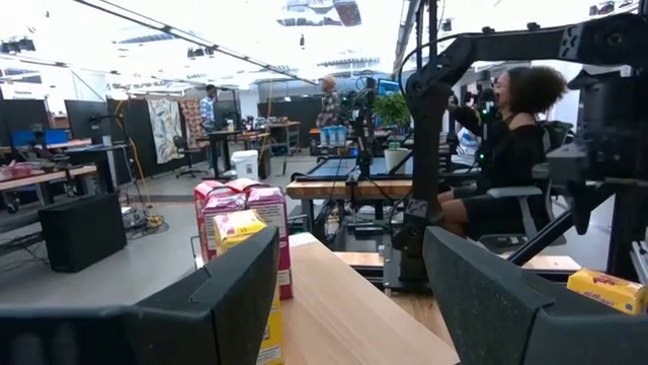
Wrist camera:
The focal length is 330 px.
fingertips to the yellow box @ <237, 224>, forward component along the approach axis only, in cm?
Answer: 14.9 cm.
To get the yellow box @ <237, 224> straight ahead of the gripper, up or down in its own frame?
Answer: Down.
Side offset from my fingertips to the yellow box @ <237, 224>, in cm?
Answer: Left 8.5 cm.
